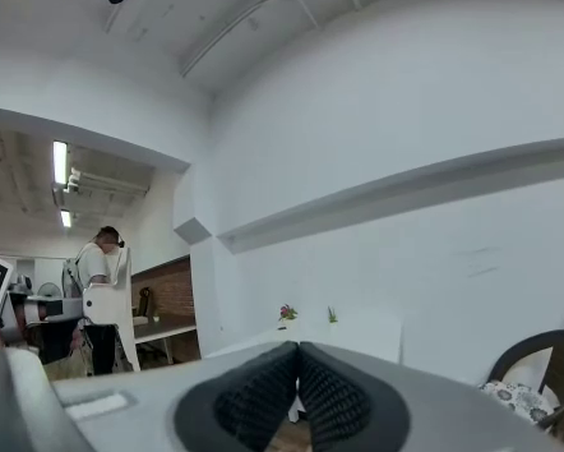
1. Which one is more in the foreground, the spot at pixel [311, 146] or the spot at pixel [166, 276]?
the spot at pixel [311, 146]
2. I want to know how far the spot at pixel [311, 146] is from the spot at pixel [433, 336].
around 1.26 m
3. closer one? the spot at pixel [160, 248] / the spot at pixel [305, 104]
the spot at pixel [305, 104]
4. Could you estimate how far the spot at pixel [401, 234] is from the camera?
around 0.91 m
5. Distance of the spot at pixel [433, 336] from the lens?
around 0.71 m
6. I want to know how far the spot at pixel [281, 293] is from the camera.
around 1.30 m
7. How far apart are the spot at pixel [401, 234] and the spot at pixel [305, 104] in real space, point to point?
around 1.05 m
